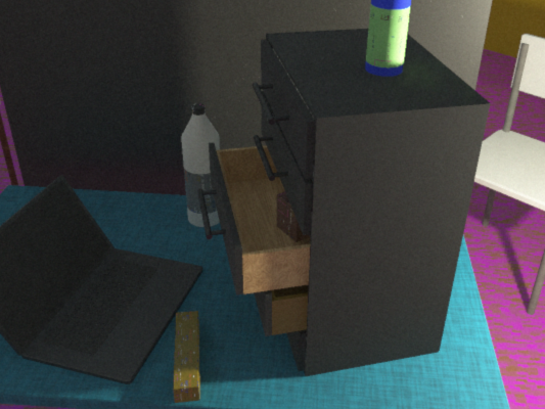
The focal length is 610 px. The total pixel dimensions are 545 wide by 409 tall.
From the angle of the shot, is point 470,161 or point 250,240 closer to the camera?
point 470,161

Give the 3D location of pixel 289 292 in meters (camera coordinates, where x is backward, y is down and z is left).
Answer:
(-1.185, 0.169, -0.034)

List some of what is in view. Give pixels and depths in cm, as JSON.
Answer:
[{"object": "laptop", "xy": [73, 288], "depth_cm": 133.9}, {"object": "box", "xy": [186, 357], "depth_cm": 115.7}, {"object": "bottle", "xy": [389, 19], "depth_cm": 94.3}]

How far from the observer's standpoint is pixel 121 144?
1.717 metres

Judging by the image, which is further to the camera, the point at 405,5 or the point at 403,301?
the point at 403,301

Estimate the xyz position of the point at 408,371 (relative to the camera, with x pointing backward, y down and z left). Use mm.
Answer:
(-1171, 318, -259)

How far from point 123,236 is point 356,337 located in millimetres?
667

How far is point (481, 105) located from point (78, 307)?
0.892m

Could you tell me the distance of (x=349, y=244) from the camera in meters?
1.006

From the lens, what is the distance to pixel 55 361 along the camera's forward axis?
3.892 feet

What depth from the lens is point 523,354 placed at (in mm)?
2032

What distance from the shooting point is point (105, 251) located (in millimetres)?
1442

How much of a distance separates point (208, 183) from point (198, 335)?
0.404 metres

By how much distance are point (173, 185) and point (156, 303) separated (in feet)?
1.747

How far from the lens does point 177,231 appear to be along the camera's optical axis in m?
1.540

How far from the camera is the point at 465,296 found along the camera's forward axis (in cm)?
134.2

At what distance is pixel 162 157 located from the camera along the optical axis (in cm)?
172.8

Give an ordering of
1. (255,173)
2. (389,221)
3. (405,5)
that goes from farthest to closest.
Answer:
(255,173), (389,221), (405,5)
